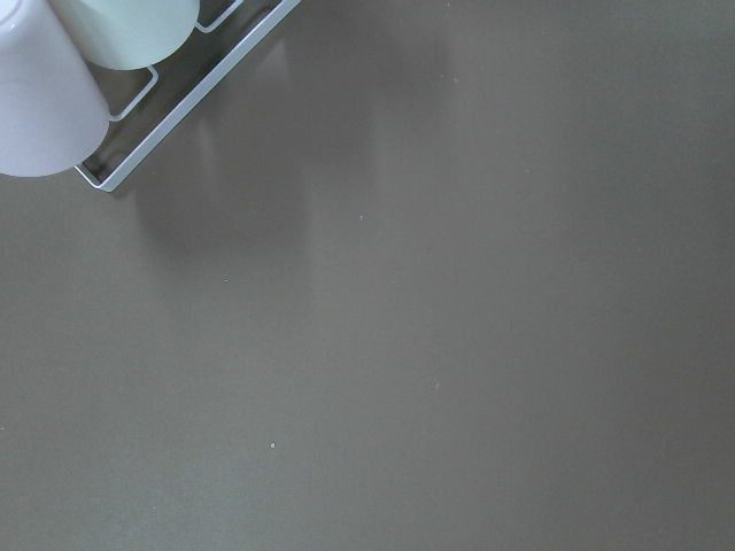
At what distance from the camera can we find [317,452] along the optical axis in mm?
363

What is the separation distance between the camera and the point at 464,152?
0.360 metres

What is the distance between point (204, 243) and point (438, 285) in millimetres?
165

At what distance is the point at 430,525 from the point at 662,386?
0.579 feet

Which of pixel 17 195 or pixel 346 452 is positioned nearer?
pixel 346 452

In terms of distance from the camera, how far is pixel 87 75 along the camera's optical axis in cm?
28.9

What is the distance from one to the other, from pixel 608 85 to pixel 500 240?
12.4 centimetres

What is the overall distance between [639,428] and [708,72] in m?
0.236

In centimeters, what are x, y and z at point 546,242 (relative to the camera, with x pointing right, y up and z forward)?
(11.8, 2.4, 35.3)

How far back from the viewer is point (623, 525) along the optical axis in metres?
0.344

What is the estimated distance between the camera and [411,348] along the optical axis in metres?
0.360

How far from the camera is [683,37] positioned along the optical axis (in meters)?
0.349

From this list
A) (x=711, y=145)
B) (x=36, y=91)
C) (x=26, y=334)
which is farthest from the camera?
(x=26, y=334)

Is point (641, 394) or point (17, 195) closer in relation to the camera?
point (641, 394)

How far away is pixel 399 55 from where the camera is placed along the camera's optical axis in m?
0.366

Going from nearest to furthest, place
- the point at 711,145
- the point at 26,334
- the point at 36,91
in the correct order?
the point at 36,91, the point at 711,145, the point at 26,334

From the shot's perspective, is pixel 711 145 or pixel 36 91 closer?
pixel 36 91

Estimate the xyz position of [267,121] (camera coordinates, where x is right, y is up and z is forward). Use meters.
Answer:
(-0.070, 0.110, 0.373)

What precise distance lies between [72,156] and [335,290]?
0.576 feet

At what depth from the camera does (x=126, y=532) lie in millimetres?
374

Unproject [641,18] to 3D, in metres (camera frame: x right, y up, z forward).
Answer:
(0.181, 0.172, 0.352)

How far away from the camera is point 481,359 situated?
355 millimetres

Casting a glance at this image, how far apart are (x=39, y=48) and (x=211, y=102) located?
135mm
